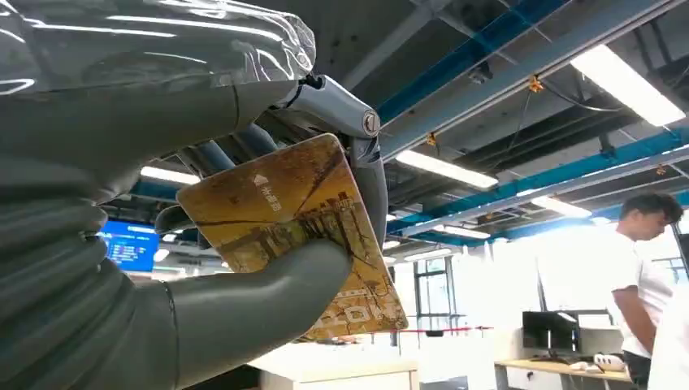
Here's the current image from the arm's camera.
depth at the surface at (123,234):
15.1 ft
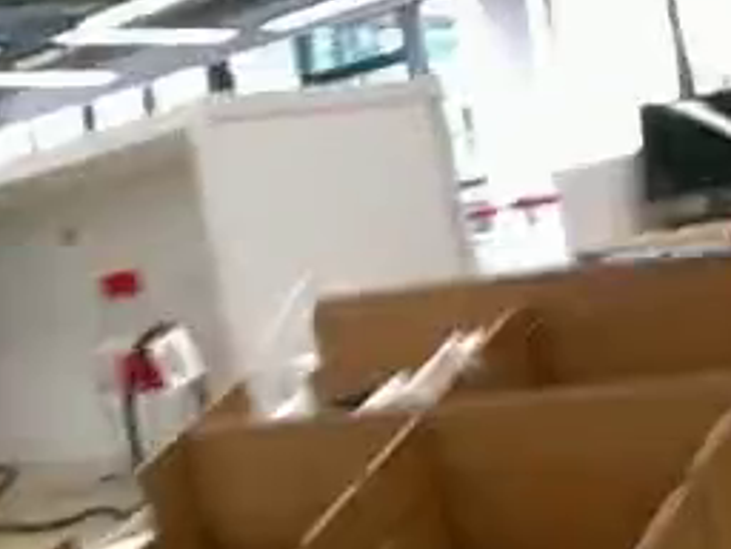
depth at the box at (495,538):
1.1 ft
